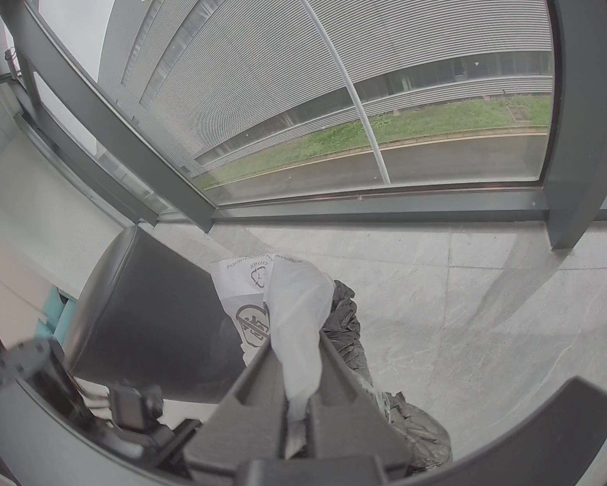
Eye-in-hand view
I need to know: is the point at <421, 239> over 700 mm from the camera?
no

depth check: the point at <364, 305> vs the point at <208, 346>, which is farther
the point at <364, 305>

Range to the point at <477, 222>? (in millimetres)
394 mm

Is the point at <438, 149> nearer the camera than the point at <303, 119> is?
yes

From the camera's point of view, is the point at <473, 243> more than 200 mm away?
yes

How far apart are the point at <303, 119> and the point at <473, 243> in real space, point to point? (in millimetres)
496 mm

